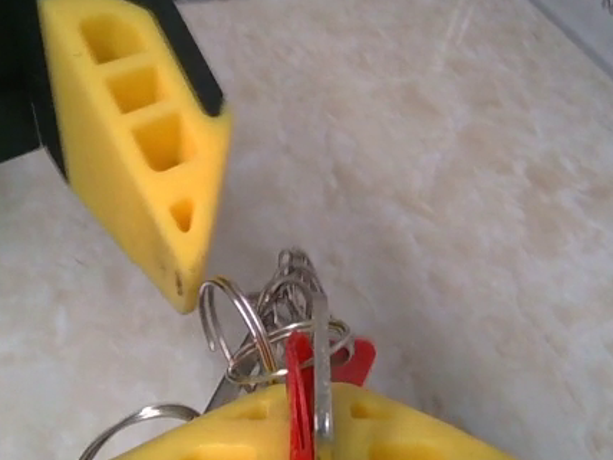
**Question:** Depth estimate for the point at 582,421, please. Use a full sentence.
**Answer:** The point at 582,421 appears at a camera distance of 40.9 cm.

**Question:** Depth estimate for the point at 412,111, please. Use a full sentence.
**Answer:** The point at 412,111 appears at a camera distance of 57.9 cm.

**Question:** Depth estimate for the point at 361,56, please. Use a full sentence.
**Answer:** The point at 361,56 appears at a camera distance of 62.1 cm.

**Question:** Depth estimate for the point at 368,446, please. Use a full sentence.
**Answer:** The point at 368,446 appears at a camera distance of 7.2 cm.

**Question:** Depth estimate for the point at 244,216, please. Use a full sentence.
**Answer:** The point at 244,216 appears at a camera distance of 46.9 cm.

